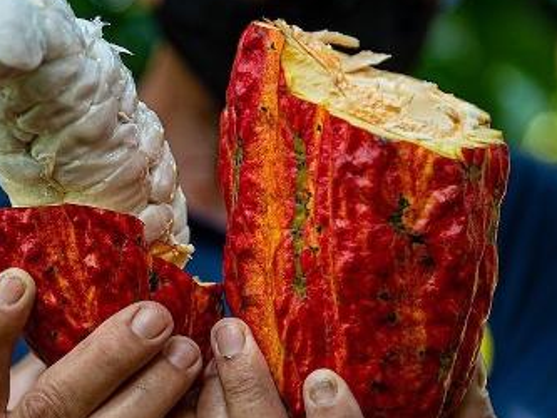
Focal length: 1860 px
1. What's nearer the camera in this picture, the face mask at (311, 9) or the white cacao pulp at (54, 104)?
the white cacao pulp
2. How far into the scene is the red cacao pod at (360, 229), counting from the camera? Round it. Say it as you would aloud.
sixty-one centimetres
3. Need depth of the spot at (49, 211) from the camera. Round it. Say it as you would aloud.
sixty-three centimetres
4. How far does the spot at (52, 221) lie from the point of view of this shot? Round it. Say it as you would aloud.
sixty-three centimetres
